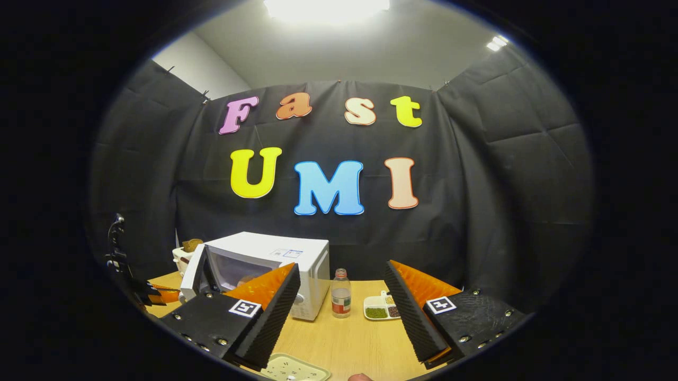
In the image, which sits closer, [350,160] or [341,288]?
[341,288]

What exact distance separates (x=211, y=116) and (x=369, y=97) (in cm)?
110.0

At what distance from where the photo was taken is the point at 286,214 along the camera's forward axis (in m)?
0.82

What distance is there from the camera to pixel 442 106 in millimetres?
775

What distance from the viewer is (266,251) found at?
462 mm

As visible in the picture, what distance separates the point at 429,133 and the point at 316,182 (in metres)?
0.72

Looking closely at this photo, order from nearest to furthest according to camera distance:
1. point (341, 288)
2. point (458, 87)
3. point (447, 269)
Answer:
point (341, 288) → point (458, 87) → point (447, 269)

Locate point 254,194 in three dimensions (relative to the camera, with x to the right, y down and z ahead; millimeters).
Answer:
(-450, 5, 818)

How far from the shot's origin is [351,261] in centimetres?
80.8

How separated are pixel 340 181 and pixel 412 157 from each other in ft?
1.36

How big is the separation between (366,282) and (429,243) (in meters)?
0.41

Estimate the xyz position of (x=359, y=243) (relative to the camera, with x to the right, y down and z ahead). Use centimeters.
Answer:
(10.0, 28.1, 81.5)

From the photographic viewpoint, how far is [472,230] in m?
0.55

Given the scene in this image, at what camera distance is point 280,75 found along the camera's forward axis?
5.572 ft

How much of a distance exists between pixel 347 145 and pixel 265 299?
0.86m

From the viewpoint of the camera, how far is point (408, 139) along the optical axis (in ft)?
2.77

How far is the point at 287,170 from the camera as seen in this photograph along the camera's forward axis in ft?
2.75

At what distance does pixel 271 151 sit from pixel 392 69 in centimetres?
193.5

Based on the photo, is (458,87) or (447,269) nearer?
(458,87)

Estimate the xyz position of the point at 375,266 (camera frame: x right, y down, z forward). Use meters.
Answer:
(0.187, 0.430, 0.799)

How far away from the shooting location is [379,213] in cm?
82.3

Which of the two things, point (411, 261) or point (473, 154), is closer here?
point (473, 154)

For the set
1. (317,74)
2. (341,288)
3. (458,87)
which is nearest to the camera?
(341,288)
